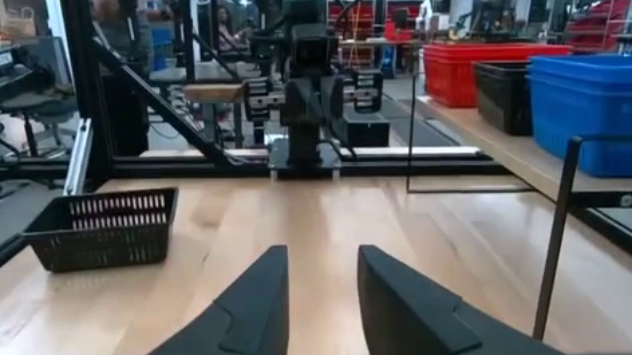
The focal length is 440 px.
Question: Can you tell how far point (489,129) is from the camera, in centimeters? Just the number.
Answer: 45.8

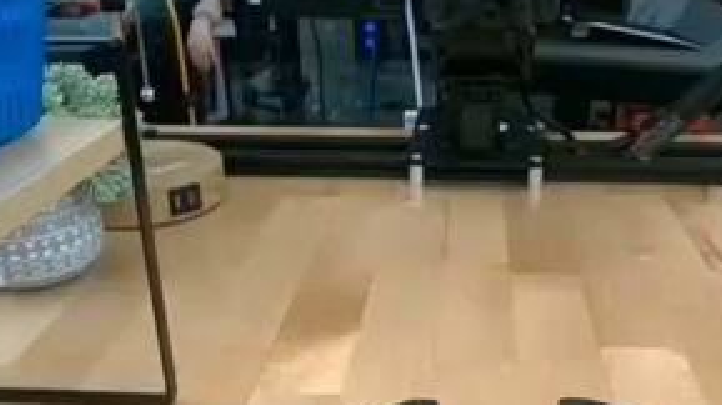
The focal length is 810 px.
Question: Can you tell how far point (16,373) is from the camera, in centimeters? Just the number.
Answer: 50.0

